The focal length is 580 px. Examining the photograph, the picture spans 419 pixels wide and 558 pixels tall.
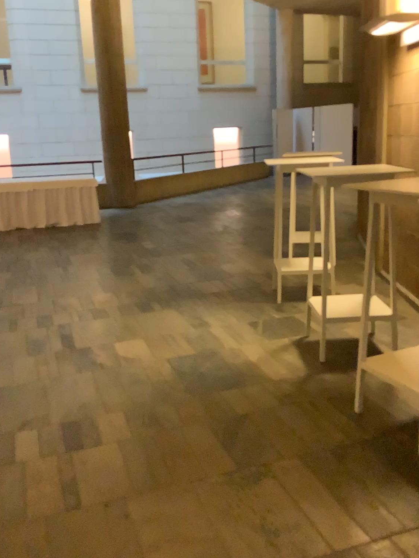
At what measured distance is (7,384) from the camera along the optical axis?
352cm

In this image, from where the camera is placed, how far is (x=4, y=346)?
4.15 m

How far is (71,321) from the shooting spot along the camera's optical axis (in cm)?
459

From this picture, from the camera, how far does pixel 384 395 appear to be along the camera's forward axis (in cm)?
288

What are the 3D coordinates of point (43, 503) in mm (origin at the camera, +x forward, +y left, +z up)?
(2381, 665, -902)

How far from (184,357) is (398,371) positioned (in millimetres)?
1482

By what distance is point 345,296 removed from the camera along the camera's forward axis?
397 cm

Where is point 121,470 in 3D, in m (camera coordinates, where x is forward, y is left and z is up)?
(2.58, 0.39, -0.84)

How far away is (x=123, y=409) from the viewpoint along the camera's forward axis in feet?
10.3

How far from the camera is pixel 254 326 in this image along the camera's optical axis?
4.31 meters

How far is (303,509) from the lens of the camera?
2.27 meters

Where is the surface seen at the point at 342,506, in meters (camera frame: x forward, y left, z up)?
(2.27, -0.52, -0.88)

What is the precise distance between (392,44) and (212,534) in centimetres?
429

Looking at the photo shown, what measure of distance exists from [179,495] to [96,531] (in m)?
0.36

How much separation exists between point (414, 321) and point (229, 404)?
1457 mm

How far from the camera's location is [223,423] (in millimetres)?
2956
